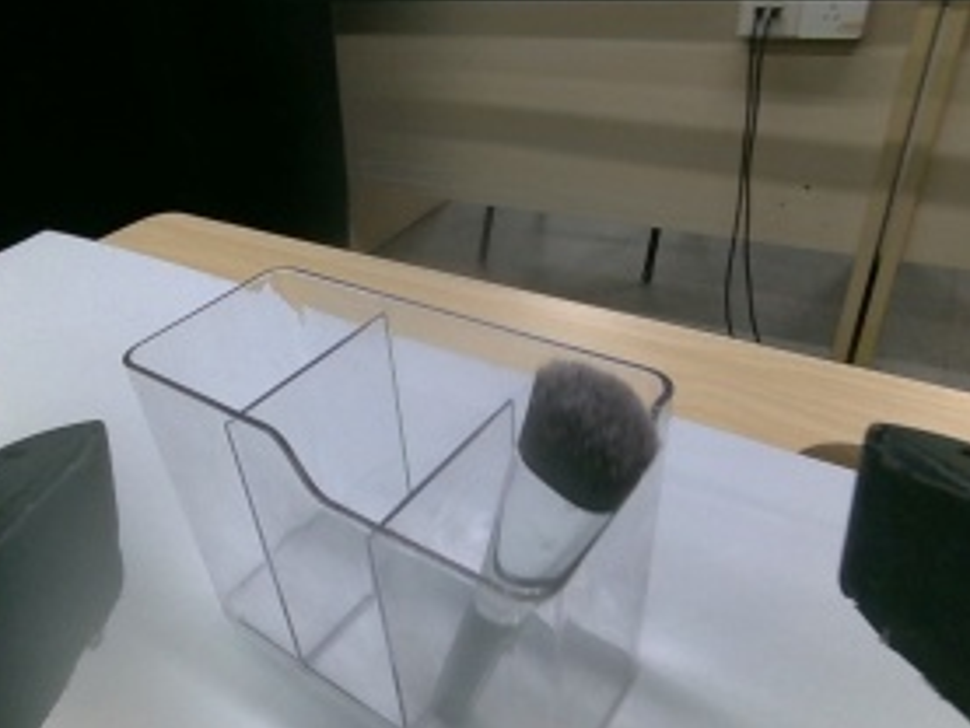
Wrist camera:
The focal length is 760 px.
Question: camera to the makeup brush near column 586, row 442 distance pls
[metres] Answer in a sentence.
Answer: From the viewpoint of this photo, the makeup brush near column 586, row 442 is 0.109 metres away.

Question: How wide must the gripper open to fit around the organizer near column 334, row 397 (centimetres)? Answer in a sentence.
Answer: The real width of the organizer near column 334, row 397 is roughly 13.0 centimetres.

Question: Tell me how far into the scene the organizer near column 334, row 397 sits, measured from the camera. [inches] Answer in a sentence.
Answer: Relative to the camera, the organizer near column 334, row 397 sits at a depth of 8.2 inches.

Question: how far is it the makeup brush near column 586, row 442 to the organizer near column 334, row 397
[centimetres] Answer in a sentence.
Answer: Measured point to point, the makeup brush near column 586, row 442 and the organizer near column 334, row 397 are 10.9 centimetres apart.

